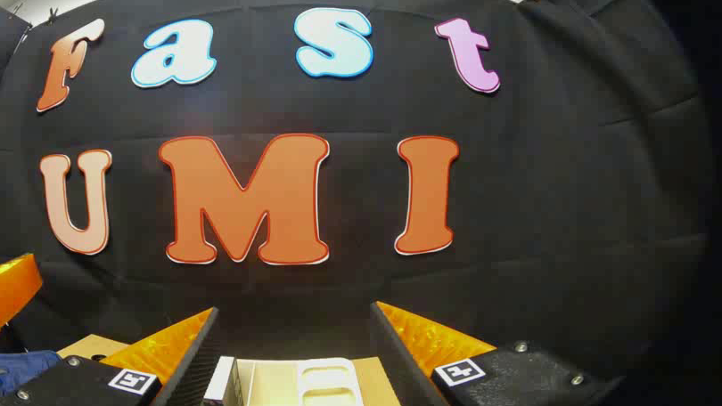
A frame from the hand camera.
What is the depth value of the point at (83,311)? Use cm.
about 48.5cm
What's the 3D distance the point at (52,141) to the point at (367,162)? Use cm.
about 82.2cm
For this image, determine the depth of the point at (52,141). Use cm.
about 38.4cm
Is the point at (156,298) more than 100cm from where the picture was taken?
no
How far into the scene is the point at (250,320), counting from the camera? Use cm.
about 58.5cm
